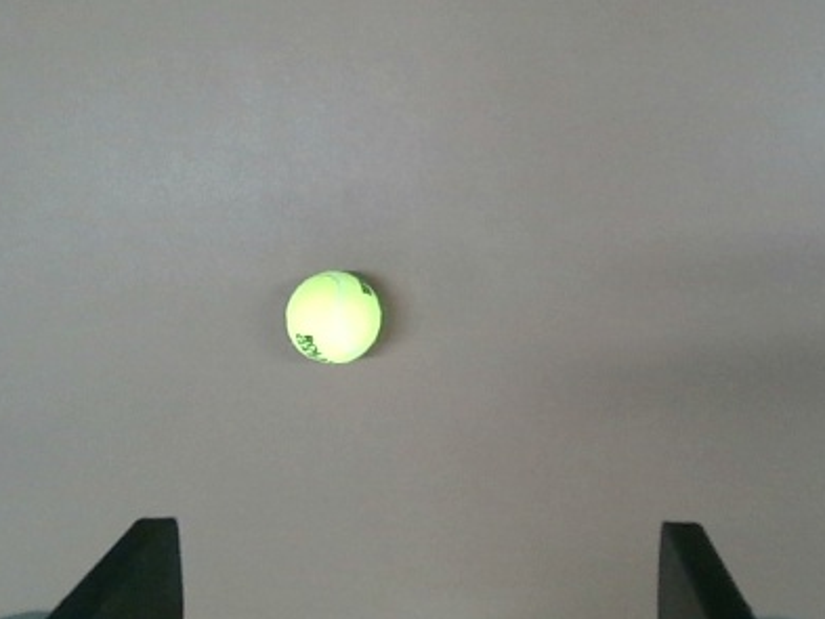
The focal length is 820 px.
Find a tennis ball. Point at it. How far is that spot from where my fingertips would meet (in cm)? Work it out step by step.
Where the fingertips would meet: at (419, 568), depth ~ 16.4 cm
Tennis ball: at (334, 305), depth ~ 57.8 cm
Forward = object depth - fingertip depth = 57.8 - 16.4 = 41.4 cm
Right of the fingertips ~ -8.6 cm
Down from the fingertips ~ -3.1 cm
Total distance = sqrt(forward**2 + right**2 + down**2) = sqrt(41.4**2 + (-8.6)**2 + (-3.1)**2) = 42.4 cm
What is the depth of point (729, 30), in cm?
60.7
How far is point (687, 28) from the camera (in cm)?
60.8
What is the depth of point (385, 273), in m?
0.632
